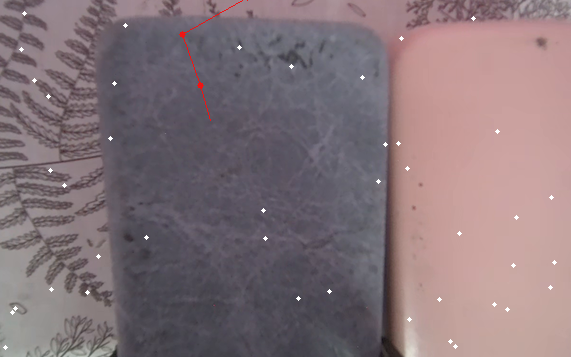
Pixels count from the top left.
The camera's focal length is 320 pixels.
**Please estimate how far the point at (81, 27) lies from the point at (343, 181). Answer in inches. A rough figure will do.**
3 inches

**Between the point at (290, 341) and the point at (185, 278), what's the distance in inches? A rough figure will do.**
1 inch

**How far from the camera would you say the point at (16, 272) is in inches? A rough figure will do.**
4 inches

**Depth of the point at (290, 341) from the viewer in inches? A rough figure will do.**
3 inches

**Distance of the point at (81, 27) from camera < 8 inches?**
yes

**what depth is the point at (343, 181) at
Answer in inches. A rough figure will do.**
3 inches

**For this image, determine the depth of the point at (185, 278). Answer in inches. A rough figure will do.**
3 inches

